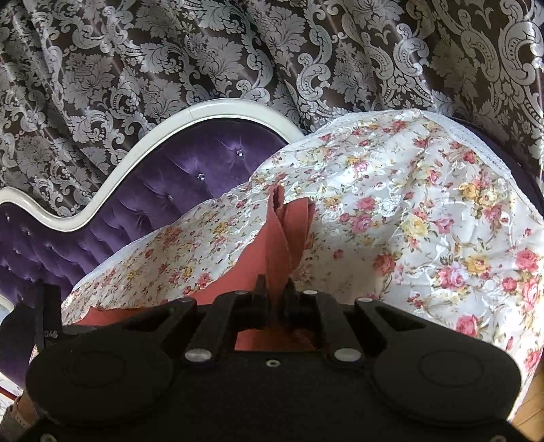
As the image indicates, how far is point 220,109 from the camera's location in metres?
0.527

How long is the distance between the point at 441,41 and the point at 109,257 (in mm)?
1019

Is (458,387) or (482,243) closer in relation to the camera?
(458,387)

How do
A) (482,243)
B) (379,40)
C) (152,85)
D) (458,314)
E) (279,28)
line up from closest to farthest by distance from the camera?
(458,314), (482,243), (379,40), (279,28), (152,85)

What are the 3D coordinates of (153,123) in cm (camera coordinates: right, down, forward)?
(-33.1, -26.9, 60.1)

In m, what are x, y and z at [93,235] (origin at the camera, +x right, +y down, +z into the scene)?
(-0.587, 0.044, 0.668)

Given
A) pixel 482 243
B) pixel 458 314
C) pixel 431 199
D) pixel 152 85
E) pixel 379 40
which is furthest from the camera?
pixel 152 85

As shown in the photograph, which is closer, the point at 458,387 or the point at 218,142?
the point at 458,387

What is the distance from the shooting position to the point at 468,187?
244 millimetres

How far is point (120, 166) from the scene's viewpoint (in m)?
0.584

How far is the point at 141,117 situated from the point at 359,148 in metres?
0.559

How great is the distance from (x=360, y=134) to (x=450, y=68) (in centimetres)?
24.6

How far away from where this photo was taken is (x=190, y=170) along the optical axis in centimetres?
56.3

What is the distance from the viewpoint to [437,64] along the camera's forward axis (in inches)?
14.20

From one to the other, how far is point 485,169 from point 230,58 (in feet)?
1.725

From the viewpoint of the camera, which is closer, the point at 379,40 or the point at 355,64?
the point at 379,40

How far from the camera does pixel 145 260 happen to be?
0.536m

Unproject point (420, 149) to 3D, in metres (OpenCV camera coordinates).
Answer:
(0.228, -0.114, 0.340)

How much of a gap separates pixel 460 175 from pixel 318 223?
20.9 cm

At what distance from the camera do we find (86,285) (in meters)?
0.650

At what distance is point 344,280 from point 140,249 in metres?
0.544

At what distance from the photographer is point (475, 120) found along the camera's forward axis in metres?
0.337

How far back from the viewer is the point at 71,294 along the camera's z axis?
677 millimetres
